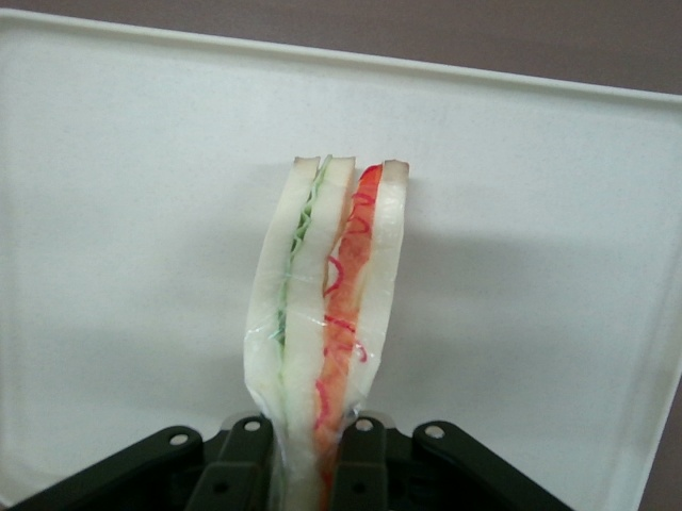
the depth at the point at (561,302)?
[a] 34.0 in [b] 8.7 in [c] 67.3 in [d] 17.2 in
b
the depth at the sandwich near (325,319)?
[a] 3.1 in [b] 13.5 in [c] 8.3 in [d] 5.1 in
d
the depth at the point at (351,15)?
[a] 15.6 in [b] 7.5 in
b
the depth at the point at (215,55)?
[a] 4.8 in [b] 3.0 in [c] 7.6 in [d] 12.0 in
c
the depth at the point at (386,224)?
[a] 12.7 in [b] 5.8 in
b
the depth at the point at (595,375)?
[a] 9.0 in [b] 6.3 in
a
